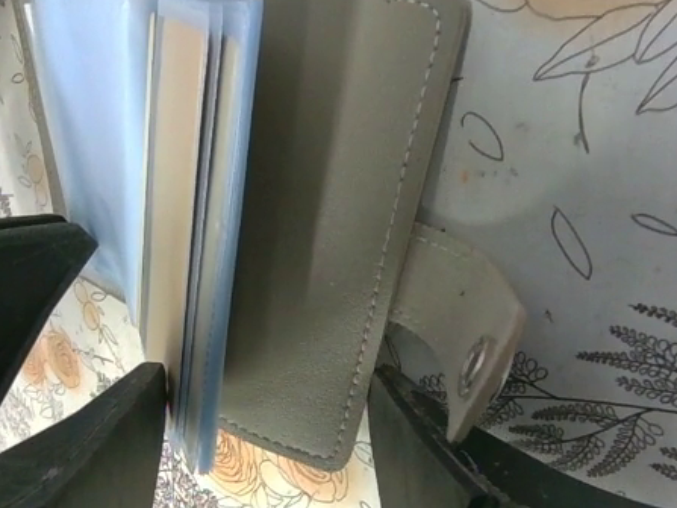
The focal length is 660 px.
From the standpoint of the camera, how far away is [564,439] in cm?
12.6

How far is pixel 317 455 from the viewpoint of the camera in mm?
160

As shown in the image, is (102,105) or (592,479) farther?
(102,105)

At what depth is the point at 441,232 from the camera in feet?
0.436

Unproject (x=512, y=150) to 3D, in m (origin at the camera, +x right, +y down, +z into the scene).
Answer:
(0.030, -0.018, 0.120)

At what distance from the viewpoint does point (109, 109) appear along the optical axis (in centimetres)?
17.9

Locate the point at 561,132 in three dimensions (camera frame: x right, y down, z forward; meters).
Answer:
(0.036, -0.020, 0.114)

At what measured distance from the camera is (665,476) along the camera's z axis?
11.5 centimetres

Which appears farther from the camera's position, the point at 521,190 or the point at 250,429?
the point at 250,429

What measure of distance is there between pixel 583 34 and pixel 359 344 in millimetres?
74

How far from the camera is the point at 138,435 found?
0.114m

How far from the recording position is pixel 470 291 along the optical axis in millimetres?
129

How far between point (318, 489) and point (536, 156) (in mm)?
108

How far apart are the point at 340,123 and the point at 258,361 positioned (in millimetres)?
59

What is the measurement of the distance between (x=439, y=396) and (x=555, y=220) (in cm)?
4.7

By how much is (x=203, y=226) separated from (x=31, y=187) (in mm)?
151

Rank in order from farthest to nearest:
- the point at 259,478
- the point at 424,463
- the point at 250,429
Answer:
the point at 259,478 > the point at 250,429 > the point at 424,463

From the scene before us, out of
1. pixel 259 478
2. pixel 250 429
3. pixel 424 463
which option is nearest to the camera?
pixel 424 463

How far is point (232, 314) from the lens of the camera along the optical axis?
15.5 cm

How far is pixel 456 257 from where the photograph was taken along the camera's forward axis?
0.131 metres

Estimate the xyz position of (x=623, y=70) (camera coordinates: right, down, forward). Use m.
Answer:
(0.043, -0.028, 0.106)

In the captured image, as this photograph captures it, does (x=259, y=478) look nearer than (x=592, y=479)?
No
